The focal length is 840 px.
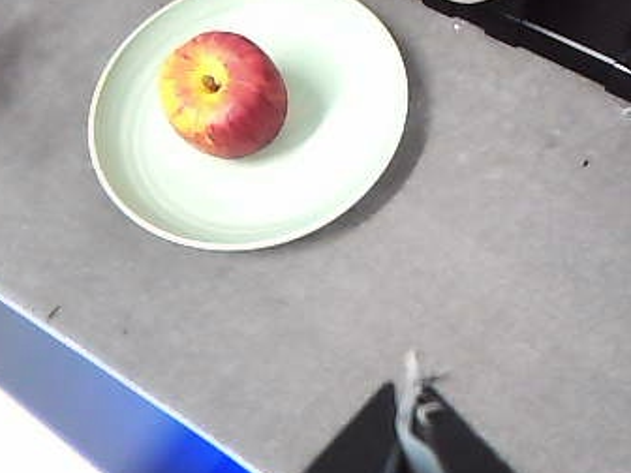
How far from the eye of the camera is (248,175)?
1.764 ft

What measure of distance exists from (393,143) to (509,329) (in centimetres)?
13.5

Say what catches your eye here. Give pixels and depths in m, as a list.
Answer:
- plate [344, 117]: 0.543 m
- apple [226, 94]: 0.487 m

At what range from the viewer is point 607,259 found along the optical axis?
1.550 ft

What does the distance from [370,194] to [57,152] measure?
0.21m

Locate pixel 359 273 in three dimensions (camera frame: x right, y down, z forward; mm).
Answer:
(26, 22, 499)

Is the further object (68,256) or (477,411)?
(68,256)

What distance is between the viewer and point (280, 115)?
0.52 metres

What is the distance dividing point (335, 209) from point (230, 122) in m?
0.08

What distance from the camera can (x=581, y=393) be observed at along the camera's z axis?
445mm

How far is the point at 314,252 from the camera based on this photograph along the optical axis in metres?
0.51

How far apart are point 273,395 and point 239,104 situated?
0.542 ft

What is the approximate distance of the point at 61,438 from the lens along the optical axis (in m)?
0.49

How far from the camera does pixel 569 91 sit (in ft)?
1.72

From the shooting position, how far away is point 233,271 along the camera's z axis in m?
0.51

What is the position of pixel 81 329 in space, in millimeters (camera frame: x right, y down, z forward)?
(-135, 54, 514)

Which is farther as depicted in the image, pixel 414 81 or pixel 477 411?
pixel 414 81

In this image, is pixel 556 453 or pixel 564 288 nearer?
pixel 556 453
